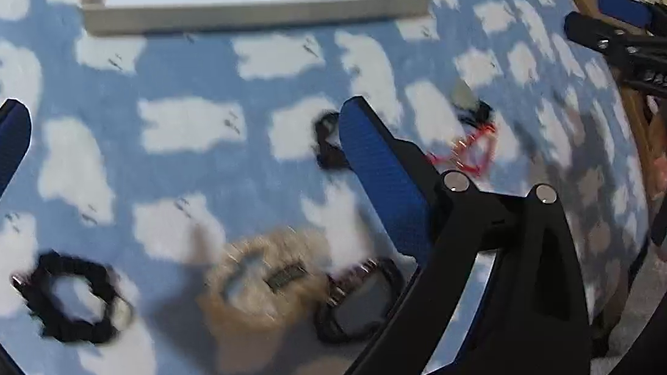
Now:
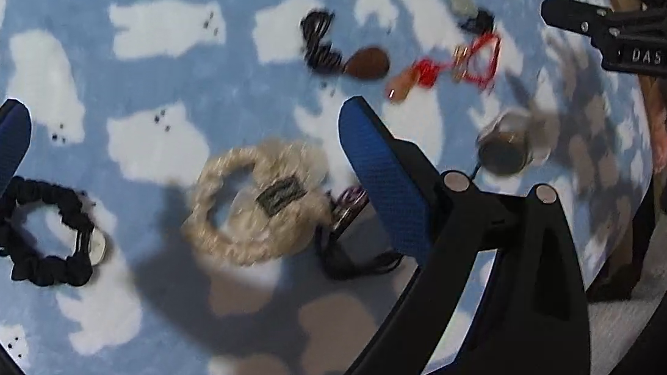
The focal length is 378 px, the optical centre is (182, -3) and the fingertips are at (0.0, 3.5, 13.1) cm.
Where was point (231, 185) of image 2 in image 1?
[243, 267]
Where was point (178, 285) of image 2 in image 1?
[190, 347]
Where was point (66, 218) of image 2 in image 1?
[94, 289]
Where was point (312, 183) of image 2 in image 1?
[315, 266]
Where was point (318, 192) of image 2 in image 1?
[319, 273]
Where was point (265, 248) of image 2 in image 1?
[269, 319]
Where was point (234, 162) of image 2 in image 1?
[247, 248]
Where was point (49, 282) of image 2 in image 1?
[72, 339]
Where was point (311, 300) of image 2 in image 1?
[307, 362]
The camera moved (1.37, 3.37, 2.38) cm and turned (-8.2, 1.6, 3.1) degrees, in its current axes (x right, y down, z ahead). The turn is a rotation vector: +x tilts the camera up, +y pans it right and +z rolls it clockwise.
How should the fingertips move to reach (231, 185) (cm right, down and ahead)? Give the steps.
Same point in image 1: (243, 267)
Lens distortion: too large to triangulate
Estimated depth ≈ 19.8 cm
Right of the camera ≈ 2.9 cm
Down from the camera ≈ 10.9 cm
Offset = (right, down, depth) − fingertips = (2.9, 10.9, 19.8) − (0.0, 3.5, 13.1) = (2.9, 7.4, 6.7) cm
Between the fingers? no
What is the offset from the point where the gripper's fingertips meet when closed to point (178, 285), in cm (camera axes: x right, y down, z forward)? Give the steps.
Same point in image 1: (190, 347)
Lens distortion: too large to triangulate
Estimated depth ≈ 16.5 cm
Right of the camera ≈ -0.2 cm
Down from the camera ≈ 16.0 cm
Offset = (right, down, depth) − fingertips = (-0.2, 16.0, 16.5) − (0.0, 3.5, 13.1) = (-0.2, 12.5, 3.4) cm
Between the fingers? no
